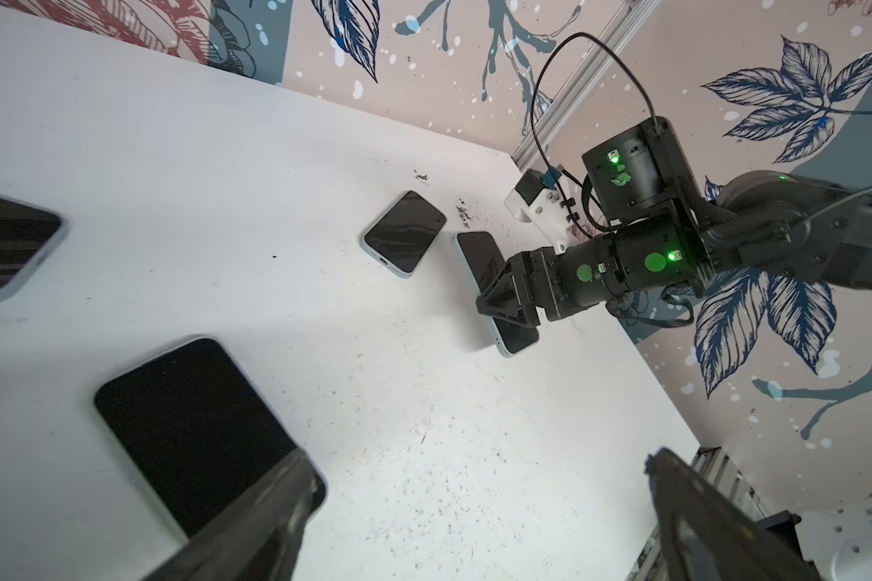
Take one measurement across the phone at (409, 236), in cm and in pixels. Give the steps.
True size ≈ 7.1 cm
Endpoints: (383, 216), (427, 249)
Size in the image = √((427 - 383)² + (249 - 216)²) = 55 px
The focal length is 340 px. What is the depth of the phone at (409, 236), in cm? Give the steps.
Distance from the camera = focal length · true size / size in the image = 340 · 7.1 / 55 = 43.9 cm
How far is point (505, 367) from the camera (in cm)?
43.3
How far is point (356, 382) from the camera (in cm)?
31.4
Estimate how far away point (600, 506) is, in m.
0.394
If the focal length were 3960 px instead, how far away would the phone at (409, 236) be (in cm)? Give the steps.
Distance from the camera = focal length · true size / size in the image = 3960 · 7.1 / 55 = 511.2 cm
